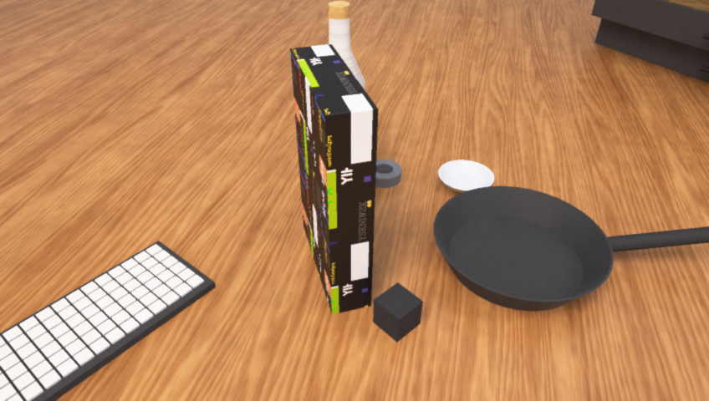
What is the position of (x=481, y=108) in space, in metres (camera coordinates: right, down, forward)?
(0.280, -0.204, 1.105)

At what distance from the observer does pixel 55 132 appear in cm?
101.1

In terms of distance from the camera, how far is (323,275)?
2.150 ft

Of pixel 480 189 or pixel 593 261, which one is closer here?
pixel 593 261

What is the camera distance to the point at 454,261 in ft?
2.337

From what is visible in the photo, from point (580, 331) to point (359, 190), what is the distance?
1.101 ft

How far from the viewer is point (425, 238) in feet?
2.484

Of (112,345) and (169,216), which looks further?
(169,216)

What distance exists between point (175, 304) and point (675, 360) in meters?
0.608

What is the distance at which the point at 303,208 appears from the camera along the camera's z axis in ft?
2.441

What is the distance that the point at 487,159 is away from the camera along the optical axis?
3.066 feet

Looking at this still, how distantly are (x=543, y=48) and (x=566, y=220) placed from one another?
2.702 feet

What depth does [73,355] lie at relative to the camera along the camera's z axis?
22.45 inches

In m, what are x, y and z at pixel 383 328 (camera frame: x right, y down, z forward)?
(0.036, 0.158, 0.617)

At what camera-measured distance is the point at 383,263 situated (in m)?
0.714

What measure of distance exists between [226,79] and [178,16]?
1.845 feet

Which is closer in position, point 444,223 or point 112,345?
point 112,345
